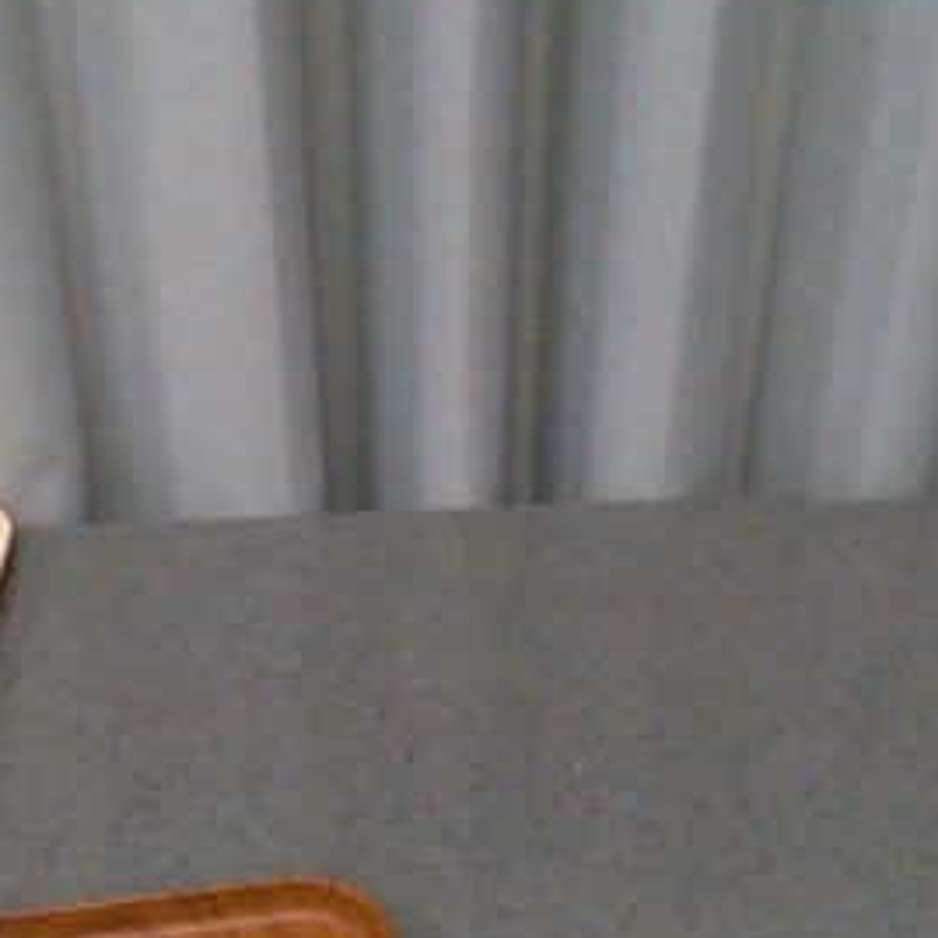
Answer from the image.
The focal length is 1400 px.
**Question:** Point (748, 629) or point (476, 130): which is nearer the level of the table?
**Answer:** Point (748, 629)

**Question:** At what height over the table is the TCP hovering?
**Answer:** 28.2 centimetres

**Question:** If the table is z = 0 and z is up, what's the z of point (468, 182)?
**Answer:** 17.1 centimetres

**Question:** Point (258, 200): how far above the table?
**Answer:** 16.7 centimetres

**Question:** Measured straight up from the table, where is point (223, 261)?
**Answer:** 13.8 centimetres

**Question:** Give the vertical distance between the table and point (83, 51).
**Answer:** 23.3 centimetres

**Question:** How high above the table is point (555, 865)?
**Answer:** 0.0 centimetres

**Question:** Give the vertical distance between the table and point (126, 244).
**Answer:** 14.6 centimetres

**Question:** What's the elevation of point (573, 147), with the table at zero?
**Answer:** 17.8 centimetres

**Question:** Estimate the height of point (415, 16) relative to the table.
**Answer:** 24.3 centimetres

